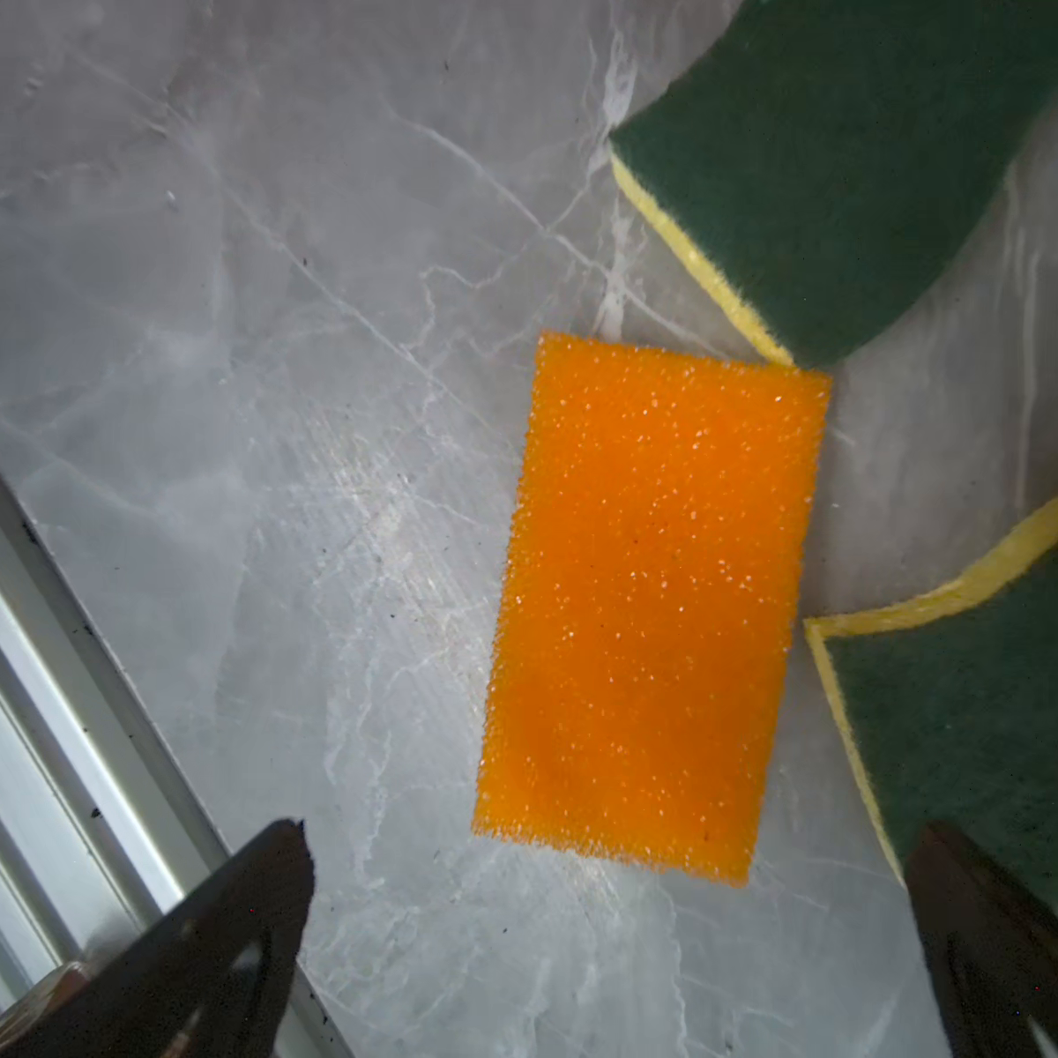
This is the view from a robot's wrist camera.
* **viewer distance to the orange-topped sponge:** 14 cm
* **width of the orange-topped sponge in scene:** 7 cm
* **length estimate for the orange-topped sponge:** 11 cm
